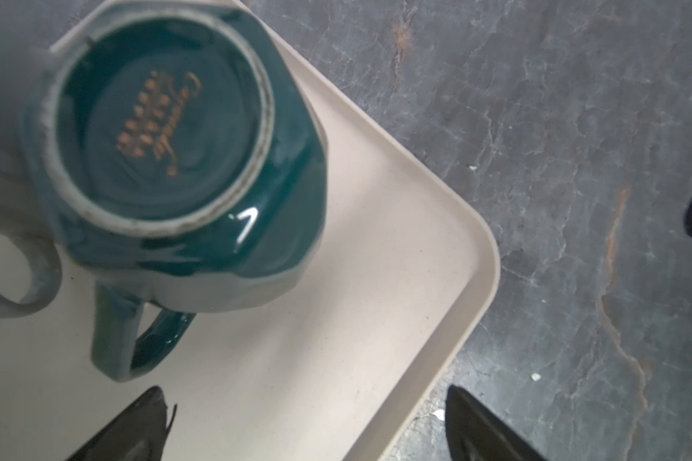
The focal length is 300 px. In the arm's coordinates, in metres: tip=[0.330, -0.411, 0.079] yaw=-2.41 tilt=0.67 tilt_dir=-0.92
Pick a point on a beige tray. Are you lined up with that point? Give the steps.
Beige tray: pixel (297, 382)
Going straight down, the gripper lands at: (299, 354)
Offset right in the picture ≈ -0.001 m
Offset up in the picture ≈ -0.014 m
Picture right, in the arm's axes = (cos(yaw), sin(yaw)) = (cos(-2.41), sin(-2.41)) = (-0.744, -0.668)
Picture up, in the arm's axes = (-sin(yaw), cos(yaw)) = (0.668, -0.744)
Move = offset right × picture right + offset up × picture up = -0.001 × (-0.744, -0.668) + (-0.014) × (0.668, -0.744) = (-0.009, 0.011) m
Goal = tip + move = (0.330, -0.411) + (-0.009, 0.011) = (0.321, -0.400) m
Distance to move = √((-0.009)² + 0.011²) = 0.014 m
Lined up (within 0.02 m)? 0.014 < 0.02, so yes
